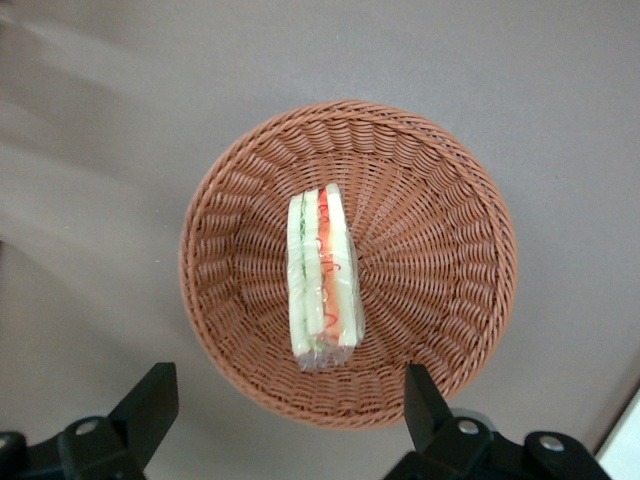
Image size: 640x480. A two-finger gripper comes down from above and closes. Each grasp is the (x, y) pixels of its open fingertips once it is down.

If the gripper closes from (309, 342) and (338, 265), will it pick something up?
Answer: No

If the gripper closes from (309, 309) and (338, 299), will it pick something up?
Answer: No

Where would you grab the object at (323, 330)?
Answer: [[283, 316], [365, 292]]

